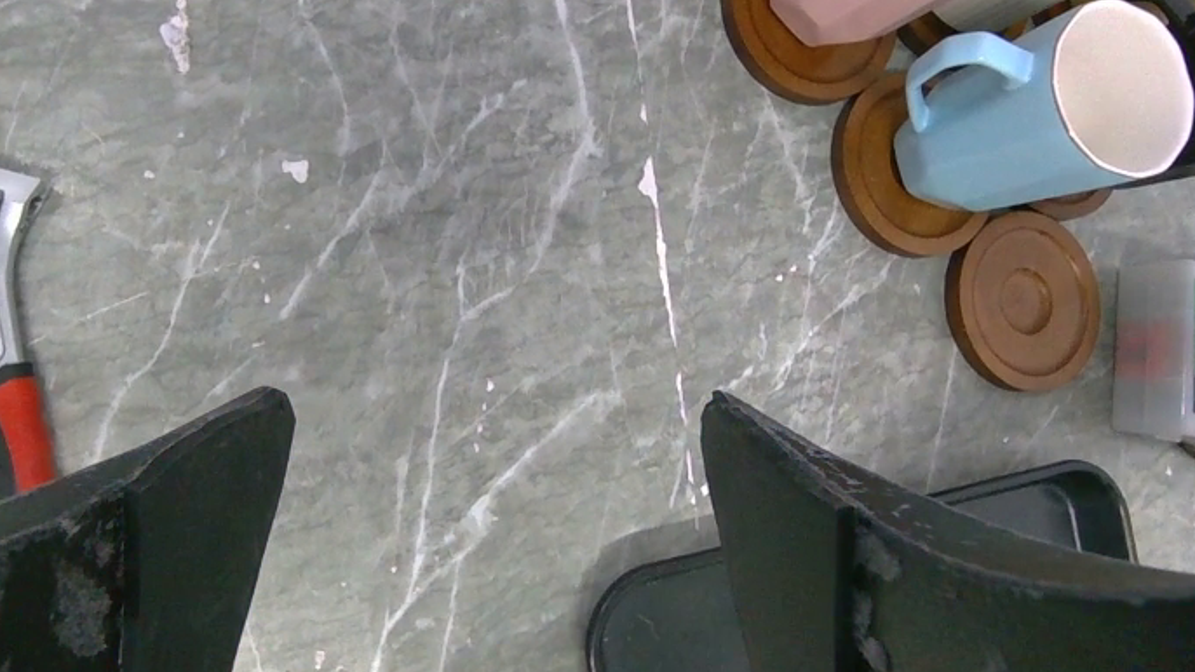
(1) How wide must the gripper open to fit around the light blue cup in cm?
Solution: 7.7 cm
(2) Tell me the distance between the camera and the light blue cup. Use cm.
Solution: 32.5 cm
